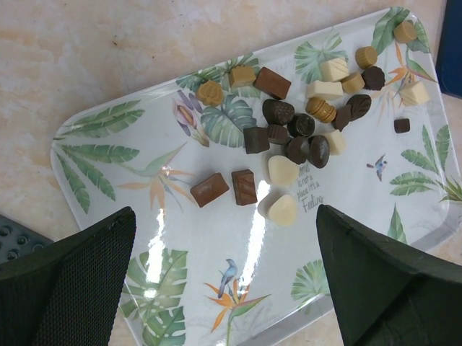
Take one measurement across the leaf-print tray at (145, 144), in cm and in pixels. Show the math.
True span ~ 30.8 cm
Edge pixels: (225, 62), (315, 318)
Span in the image = sqrt((315 - 225)**2 + (318 - 62)**2) = 271 px
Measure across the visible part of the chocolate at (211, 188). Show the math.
True span ~ 3.5 cm
Edge pixels: (194, 199), (224, 180)
Span in the image = sqrt((224 - 194)**2 + (199 - 180)**2) = 36 px
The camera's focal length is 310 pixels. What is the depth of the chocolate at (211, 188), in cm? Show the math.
Distance from the camera = focal length * true span / span in the image = 310 * 3.5 / 36 = 30.1 cm
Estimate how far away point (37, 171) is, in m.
0.287
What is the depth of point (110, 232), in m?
0.115
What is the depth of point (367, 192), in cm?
38.5
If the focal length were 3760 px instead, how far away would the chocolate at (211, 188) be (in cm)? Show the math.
Distance from the camera = focal length * true span / span in the image = 3760 * 3.5 / 36 = 365.6 cm
